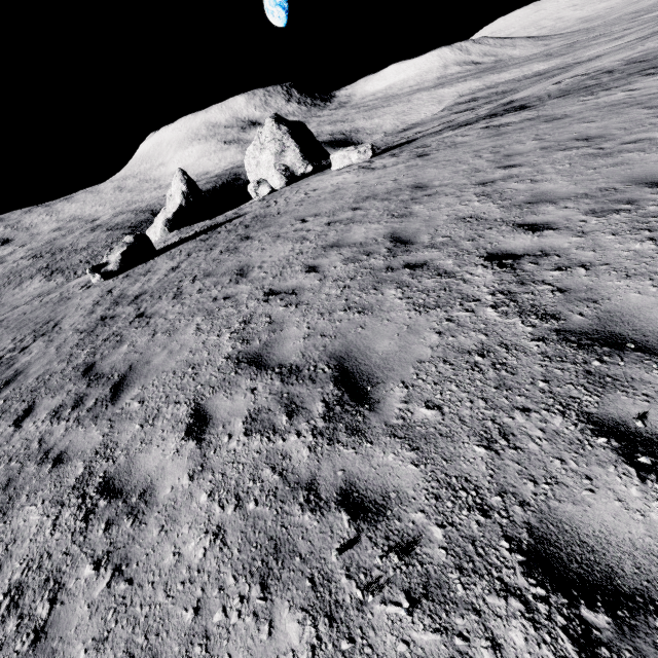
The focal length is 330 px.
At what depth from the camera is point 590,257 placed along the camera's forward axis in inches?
165

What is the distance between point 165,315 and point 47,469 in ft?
13.7

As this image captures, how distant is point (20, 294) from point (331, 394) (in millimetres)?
95469

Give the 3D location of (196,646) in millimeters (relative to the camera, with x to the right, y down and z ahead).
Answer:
(-858, 2060, 2137)

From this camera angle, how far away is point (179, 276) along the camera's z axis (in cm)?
1069

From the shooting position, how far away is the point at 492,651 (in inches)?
67.6

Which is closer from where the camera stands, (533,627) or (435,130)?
(533,627)

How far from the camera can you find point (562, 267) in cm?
420

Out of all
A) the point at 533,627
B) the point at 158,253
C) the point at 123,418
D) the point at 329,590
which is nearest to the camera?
the point at 533,627

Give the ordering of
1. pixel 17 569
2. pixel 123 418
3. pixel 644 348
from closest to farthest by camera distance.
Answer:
pixel 644 348 → pixel 17 569 → pixel 123 418

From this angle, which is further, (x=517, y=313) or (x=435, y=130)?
(x=435, y=130)

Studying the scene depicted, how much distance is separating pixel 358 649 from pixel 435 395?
1.97 m

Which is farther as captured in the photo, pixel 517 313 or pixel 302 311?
pixel 302 311

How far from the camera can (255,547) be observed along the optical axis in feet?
8.35

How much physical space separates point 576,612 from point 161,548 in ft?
9.62

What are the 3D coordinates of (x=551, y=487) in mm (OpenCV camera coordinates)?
(1516, 1082, 2240)

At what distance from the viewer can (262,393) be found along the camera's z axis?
4074mm

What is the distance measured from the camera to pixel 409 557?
2170mm

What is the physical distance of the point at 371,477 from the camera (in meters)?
2.71

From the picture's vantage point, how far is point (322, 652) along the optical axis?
1.92 metres

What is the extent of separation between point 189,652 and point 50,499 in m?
2.77

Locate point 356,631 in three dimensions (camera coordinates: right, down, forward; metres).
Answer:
(0.16, 1.80, 1.95)

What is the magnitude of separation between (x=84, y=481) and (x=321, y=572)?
10.3 ft
